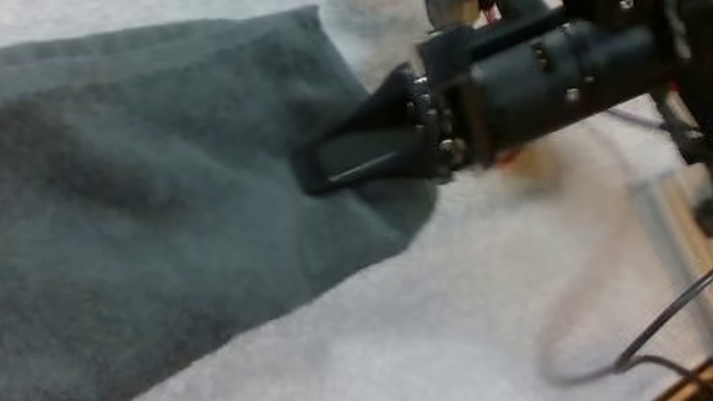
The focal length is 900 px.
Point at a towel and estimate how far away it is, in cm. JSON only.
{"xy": [113, 234], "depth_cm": 37.1}
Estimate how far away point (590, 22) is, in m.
0.410
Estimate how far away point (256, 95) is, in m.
0.449
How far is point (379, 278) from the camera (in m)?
0.457
